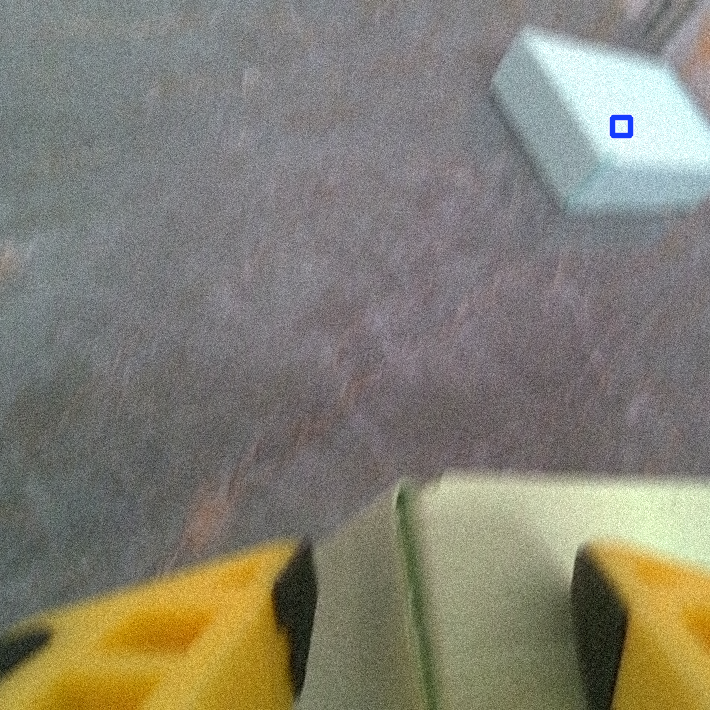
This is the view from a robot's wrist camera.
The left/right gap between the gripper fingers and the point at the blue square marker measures 4 inches right.
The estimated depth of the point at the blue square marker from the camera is 14 inches.
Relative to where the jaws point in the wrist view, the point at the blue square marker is 2 inches up.
